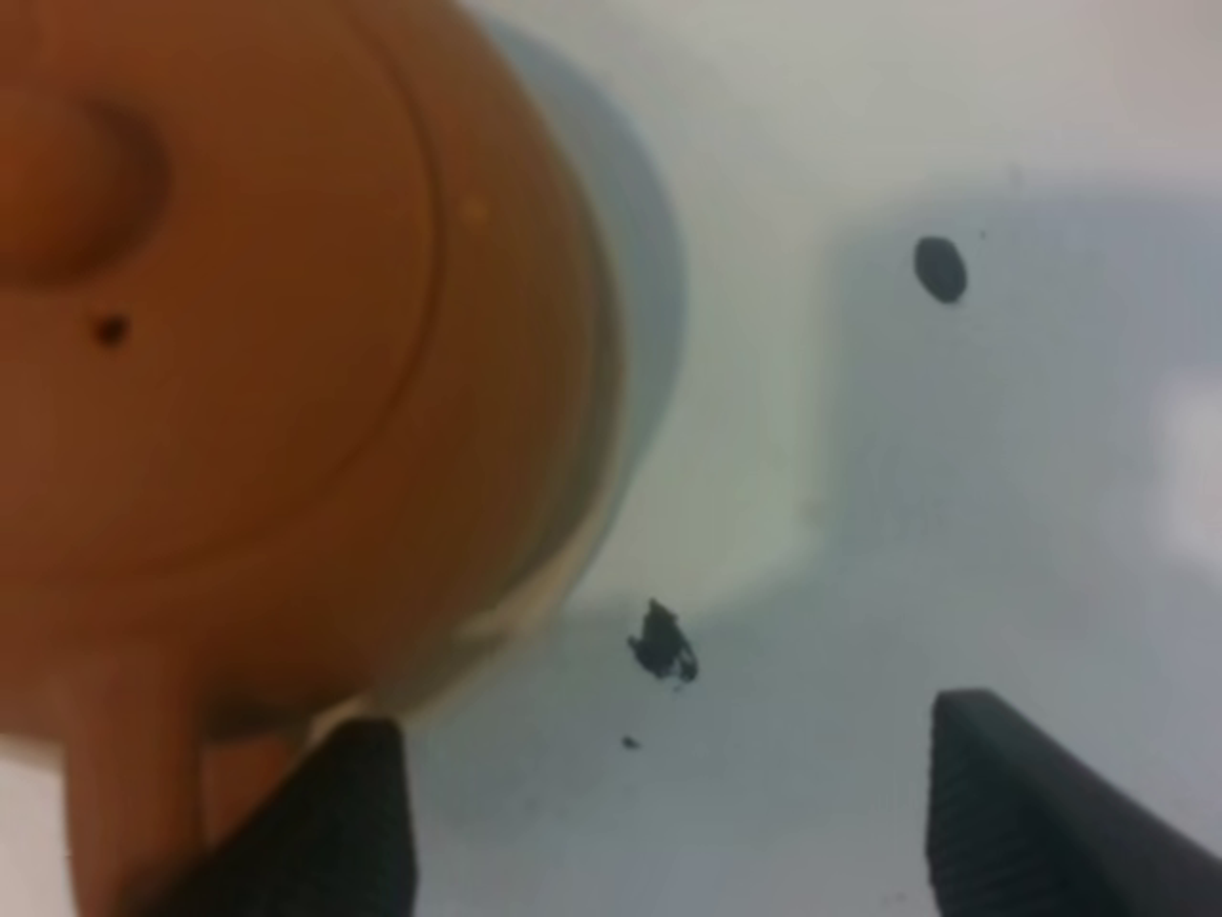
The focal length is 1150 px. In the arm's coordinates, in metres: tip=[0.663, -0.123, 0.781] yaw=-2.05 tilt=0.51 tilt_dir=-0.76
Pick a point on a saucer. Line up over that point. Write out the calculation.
Saucer: pixel (529, 604)
Spot straight below the gripper: (599, 719)
Gap right in the picture ~ -0.009 m
Gap up in the picture ~ 0.016 m
Picture right, in the arm's axes = (cos(yaw), sin(yaw)) = (cos(-2.05), sin(-2.05)) = (-0.461, -0.887)
Picture up, in the arm's axes = (-sin(yaw), cos(yaw)) = (0.887, -0.461)
Move = gap right * picture right + gap up * picture up = -0.009 * (-0.461, -0.887) + 0.016 * (0.887, -0.461) = (0.018, 0.001) m
Target = tip + move = (0.663, -0.123) + (0.018, 0.001) = (0.681, -0.122) m
Distance to move = sqrt(0.018**2 + 0.001**2) = 0.018 m
Lined up before the move (within 0.02 m)? 0.018 < 0.02, so yes
